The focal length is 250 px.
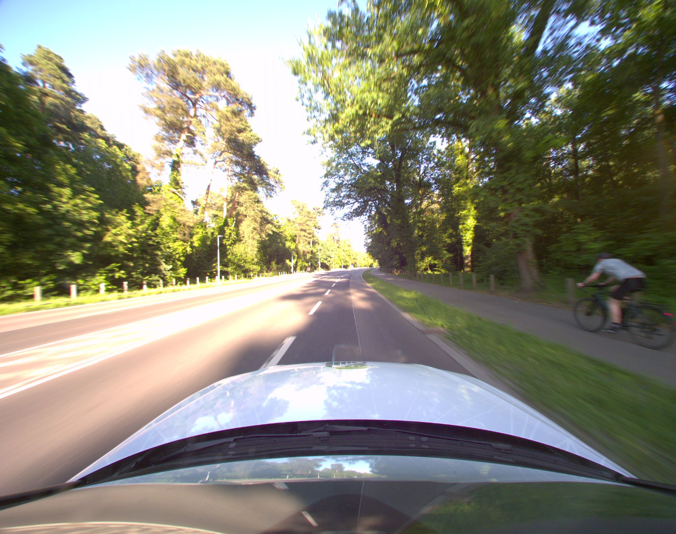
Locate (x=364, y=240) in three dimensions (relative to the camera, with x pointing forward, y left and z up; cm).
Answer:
(7615, -666, 738)

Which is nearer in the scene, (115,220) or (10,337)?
(10,337)

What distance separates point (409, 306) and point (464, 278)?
34.5ft

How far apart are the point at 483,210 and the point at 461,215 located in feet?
49.6

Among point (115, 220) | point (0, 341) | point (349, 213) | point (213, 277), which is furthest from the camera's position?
point (213, 277)

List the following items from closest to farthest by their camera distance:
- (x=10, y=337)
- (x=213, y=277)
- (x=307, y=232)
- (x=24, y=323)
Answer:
1. (x=10, y=337)
2. (x=24, y=323)
3. (x=213, y=277)
4. (x=307, y=232)

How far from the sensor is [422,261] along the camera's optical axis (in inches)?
1344

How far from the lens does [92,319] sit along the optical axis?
7795 millimetres

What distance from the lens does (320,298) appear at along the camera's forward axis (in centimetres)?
1218

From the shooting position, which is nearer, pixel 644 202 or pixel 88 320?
pixel 88 320

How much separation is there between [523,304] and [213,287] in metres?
21.0

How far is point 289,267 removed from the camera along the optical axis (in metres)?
58.2

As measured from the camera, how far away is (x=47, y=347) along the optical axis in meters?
4.98

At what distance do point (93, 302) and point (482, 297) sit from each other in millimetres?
17884

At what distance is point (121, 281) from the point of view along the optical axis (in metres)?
18.8

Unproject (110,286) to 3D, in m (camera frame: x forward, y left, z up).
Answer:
(16.58, 15.23, -1.39)

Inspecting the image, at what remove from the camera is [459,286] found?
15202mm

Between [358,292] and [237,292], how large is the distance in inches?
303

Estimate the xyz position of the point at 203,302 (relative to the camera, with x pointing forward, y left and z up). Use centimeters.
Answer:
(1131, 625, -165)

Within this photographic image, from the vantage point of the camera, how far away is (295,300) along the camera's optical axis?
11.7 meters

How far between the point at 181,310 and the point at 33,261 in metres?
10.9

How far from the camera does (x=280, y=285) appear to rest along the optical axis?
69.3 feet

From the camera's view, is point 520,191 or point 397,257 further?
point 397,257
